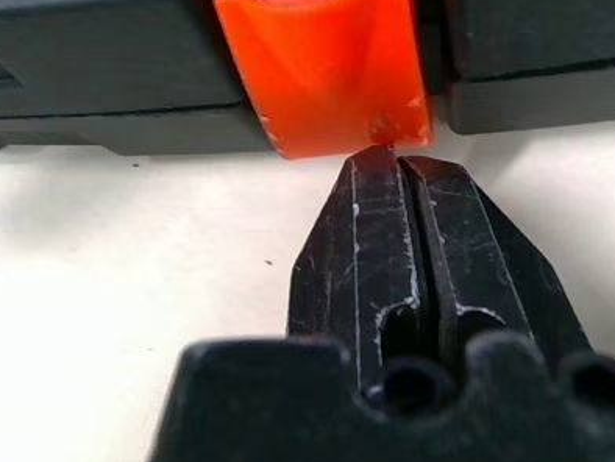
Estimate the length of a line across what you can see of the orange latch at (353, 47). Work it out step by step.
Physical size ≈ 2.7 cm
Endpoints: (235, 65), (419, 38)
Apparent size = √((419 − 235)² + (65 − 38)²) = 186 px
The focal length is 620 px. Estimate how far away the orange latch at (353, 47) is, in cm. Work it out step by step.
Depth = focal length × physical size ÷ apparent size = 620 × 2.7 ÷ 186 = 9.0 cm
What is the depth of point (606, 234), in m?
0.107
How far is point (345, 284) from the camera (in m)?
0.067
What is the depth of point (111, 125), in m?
0.115
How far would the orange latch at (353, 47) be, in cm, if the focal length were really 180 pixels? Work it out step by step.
Depth = focal length × physical size ÷ apparent size = 180 × 2.7 ÷ 186 = 2.6 cm
